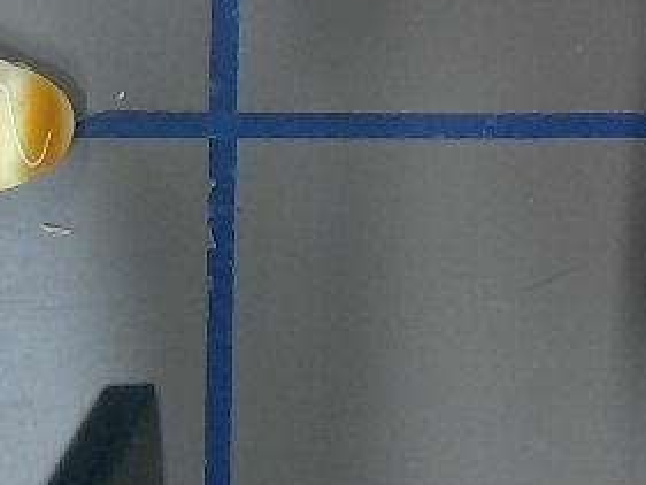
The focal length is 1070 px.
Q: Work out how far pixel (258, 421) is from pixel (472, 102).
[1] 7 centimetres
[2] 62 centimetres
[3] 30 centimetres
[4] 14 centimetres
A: 4
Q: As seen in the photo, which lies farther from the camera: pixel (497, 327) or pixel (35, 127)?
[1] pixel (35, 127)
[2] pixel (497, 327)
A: 2
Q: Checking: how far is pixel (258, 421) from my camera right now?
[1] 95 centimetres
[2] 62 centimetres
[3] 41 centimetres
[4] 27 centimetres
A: 3
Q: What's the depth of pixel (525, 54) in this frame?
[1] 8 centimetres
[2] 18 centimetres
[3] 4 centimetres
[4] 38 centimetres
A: 4
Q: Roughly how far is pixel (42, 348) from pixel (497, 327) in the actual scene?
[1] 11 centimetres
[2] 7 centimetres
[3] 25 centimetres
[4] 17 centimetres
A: 4
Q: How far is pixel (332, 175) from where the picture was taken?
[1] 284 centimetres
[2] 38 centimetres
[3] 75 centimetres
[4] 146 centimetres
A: 2
